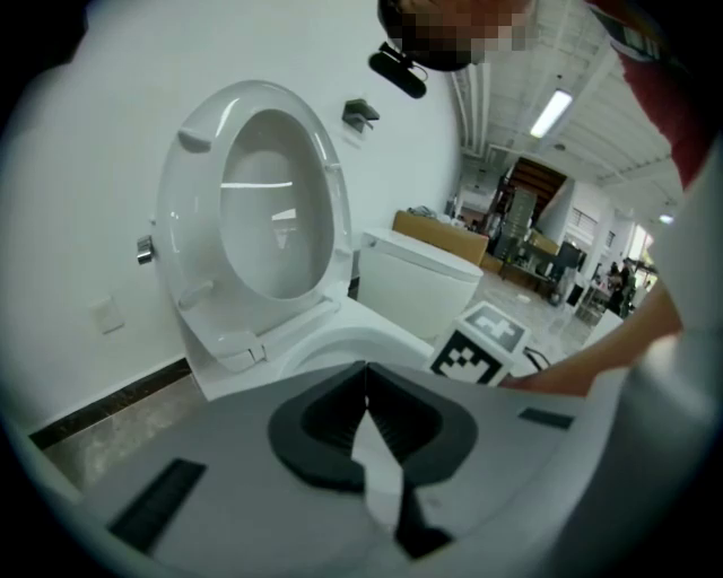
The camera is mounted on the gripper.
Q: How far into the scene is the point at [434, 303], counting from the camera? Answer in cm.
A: I'd estimate 83.6 cm.
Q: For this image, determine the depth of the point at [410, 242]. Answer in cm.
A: It's about 97.6 cm away.
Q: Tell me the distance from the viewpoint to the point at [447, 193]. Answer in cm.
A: Around 316.3 cm.
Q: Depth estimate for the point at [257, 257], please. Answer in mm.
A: I'd say 263 mm.
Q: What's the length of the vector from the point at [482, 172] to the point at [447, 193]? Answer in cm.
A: Roughly 170.4 cm in a straight line.
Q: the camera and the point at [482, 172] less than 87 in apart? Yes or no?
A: no
